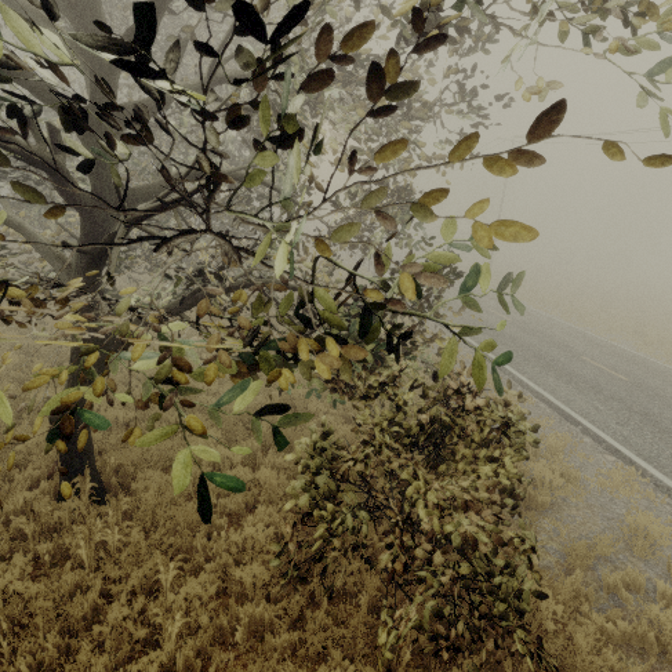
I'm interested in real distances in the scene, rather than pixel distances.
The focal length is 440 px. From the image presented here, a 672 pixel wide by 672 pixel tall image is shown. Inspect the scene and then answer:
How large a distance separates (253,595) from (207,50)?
240 inches

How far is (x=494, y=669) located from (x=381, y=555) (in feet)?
6.47

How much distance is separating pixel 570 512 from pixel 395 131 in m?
7.34

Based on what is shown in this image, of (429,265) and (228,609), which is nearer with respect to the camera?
(429,265)

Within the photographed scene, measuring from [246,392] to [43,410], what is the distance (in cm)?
94

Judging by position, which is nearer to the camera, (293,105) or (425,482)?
(293,105)

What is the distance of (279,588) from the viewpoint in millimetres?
5756

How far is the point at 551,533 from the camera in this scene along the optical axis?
7.07m

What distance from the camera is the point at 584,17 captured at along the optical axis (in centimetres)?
265

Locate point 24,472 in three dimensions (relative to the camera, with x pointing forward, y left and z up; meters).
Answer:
(7.47, 4.79, -2.09)

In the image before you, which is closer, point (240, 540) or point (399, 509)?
point (399, 509)

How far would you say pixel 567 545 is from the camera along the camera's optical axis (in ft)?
22.4

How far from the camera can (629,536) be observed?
7.07m

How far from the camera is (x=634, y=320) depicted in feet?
76.8

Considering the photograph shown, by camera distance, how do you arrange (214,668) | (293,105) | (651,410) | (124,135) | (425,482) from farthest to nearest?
1. (651,410)
2. (214,668)
3. (425,482)
4. (124,135)
5. (293,105)

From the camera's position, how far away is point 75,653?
16.6 feet

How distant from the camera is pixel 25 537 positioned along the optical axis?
259 inches

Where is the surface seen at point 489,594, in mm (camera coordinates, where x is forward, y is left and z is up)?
(4159, -1453, -2400)

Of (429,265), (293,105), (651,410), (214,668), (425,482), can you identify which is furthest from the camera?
(651,410)

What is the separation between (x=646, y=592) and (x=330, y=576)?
174 inches

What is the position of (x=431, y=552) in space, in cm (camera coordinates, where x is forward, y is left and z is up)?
(446, -97, -215)
